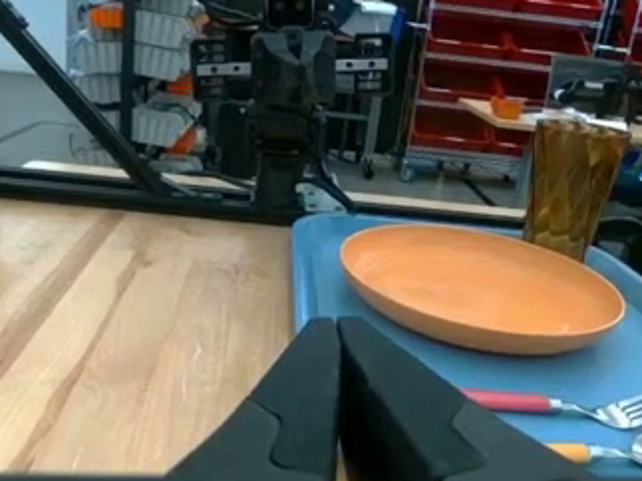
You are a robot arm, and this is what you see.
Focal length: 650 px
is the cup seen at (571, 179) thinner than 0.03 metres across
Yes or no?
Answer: no
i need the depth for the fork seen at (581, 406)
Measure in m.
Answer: ~0.446 metres
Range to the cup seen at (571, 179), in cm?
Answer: ~63.5 centimetres
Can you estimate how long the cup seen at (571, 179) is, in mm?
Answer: ~129 millimetres
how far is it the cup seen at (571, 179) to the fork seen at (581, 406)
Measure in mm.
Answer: ~269 millimetres
